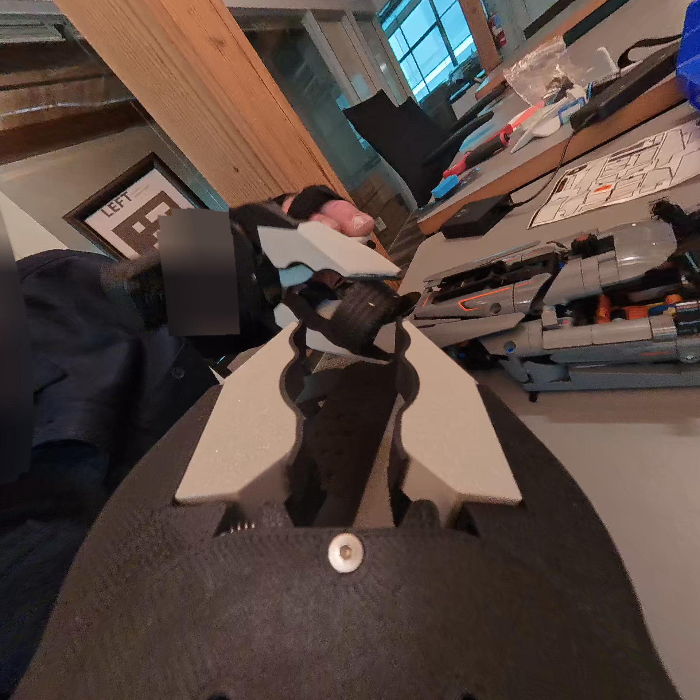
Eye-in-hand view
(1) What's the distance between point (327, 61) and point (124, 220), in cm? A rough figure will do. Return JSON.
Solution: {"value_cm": 407}
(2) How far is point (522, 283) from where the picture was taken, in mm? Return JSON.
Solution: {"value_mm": 205}
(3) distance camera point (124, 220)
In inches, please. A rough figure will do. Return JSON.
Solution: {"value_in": 27}
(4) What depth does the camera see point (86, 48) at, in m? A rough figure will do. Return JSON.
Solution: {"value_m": 1.61}
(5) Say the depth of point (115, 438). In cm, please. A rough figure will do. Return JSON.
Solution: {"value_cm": 29}
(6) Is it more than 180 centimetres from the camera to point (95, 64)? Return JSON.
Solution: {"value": true}
